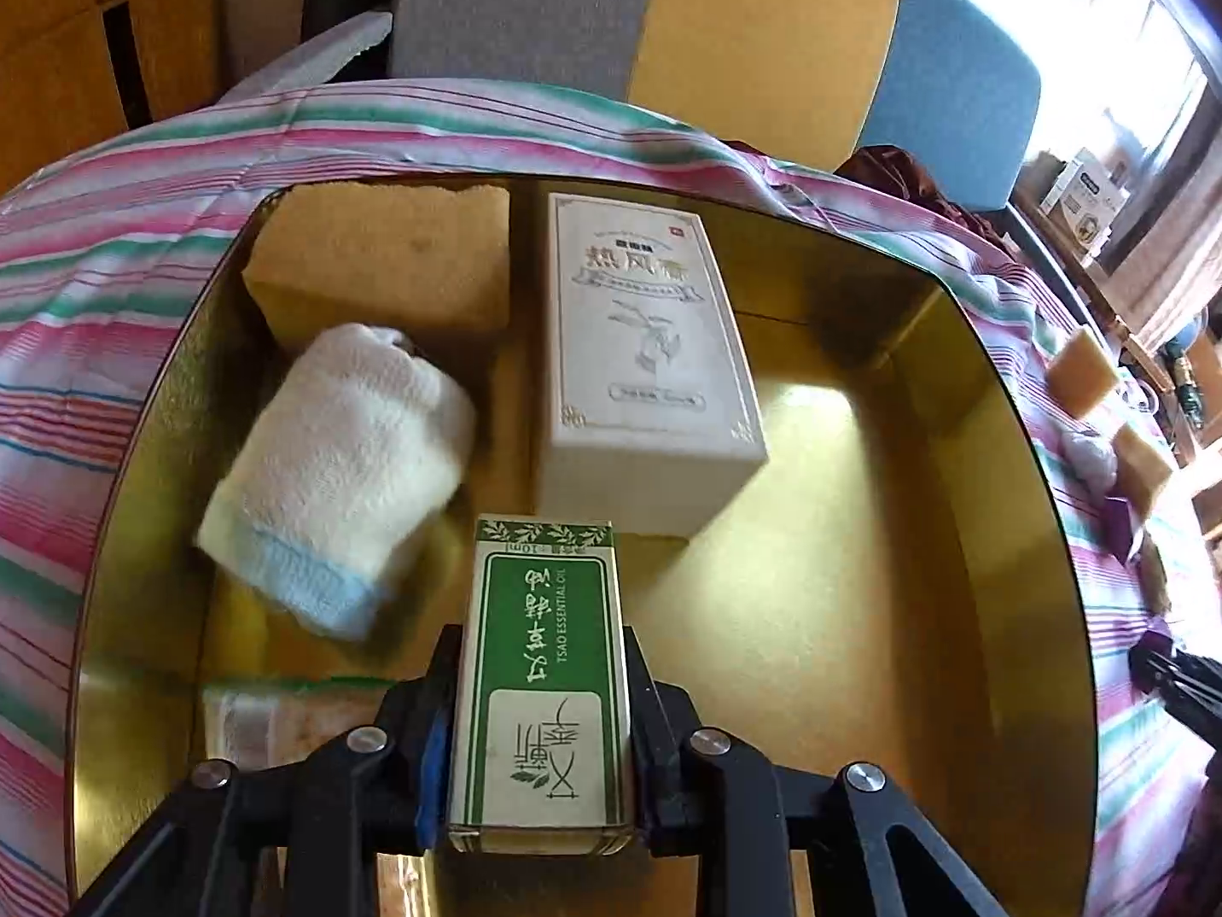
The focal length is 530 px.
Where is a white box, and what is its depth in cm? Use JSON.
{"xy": [650, 426], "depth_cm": 11.0}
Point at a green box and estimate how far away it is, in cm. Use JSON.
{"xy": [541, 715], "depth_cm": 8.8}
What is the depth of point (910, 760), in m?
0.127
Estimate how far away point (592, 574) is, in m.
0.109
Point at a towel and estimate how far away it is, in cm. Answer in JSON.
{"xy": [361, 446], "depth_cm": 11.0}
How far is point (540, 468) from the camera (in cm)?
11.8
